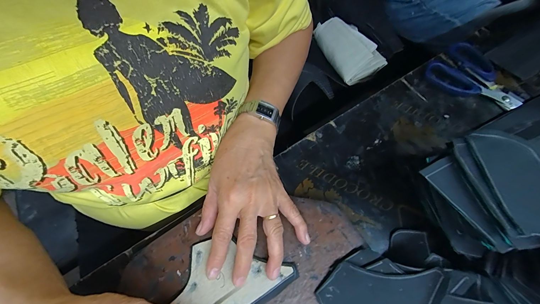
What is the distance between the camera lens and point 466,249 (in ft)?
0.71

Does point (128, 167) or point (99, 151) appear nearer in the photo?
point (99, 151)

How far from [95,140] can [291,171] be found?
0.21 meters

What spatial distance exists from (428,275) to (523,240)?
74 millimetres

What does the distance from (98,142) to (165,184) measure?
9.7cm

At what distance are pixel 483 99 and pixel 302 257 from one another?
33.5 cm

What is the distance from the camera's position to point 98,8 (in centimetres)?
15.4

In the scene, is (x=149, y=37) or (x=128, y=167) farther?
(x=128, y=167)

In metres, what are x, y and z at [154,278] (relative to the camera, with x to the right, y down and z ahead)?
(-0.124, 0.136, 0.248)

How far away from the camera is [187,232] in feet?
0.87

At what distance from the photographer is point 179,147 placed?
0.24 metres

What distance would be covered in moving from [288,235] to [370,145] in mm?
165

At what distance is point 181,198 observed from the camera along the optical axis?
315 millimetres

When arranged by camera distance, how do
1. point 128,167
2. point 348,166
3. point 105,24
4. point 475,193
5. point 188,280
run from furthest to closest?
point 348,166, point 188,280, point 128,167, point 475,193, point 105,24

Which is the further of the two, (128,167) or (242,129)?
(242,129)

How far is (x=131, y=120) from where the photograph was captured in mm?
195

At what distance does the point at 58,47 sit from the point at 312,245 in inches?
10.81

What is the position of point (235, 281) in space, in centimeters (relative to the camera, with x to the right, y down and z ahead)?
(-3.4, 12.9, 23.0)

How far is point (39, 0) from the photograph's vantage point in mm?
137

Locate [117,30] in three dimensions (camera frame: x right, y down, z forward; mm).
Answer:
(-110, -87, 167)

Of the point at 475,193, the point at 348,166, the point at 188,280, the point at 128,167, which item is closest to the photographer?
the point at 475,193

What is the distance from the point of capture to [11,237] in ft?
0.75

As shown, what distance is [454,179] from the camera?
0.648 feet
